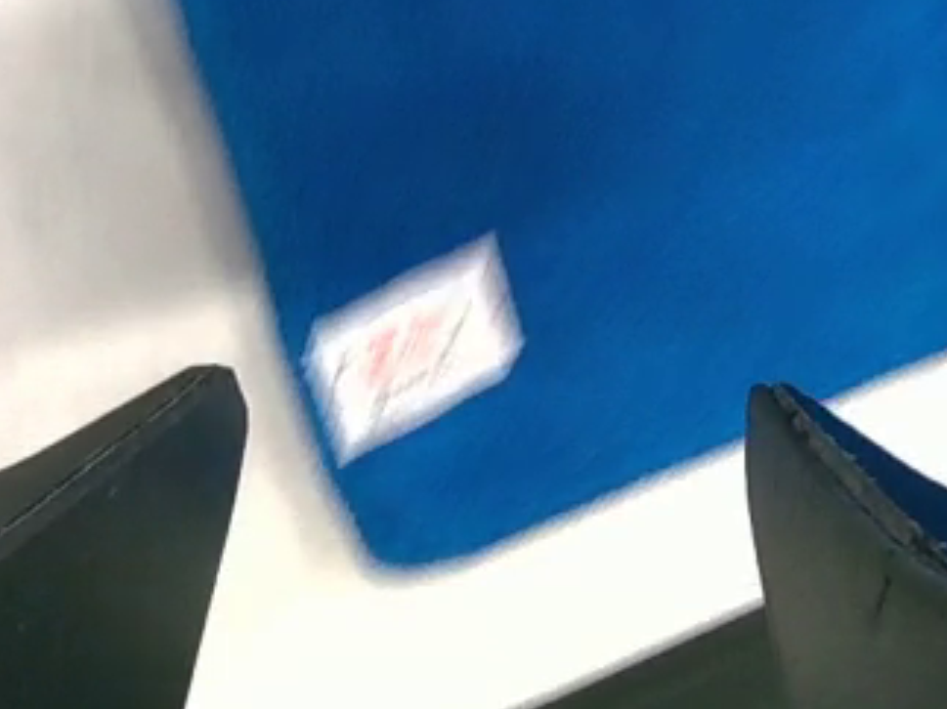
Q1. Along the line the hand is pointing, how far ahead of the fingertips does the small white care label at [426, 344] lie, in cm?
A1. 4.4 cm

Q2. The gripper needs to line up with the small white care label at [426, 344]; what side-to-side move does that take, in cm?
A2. 1.4 cm to the left

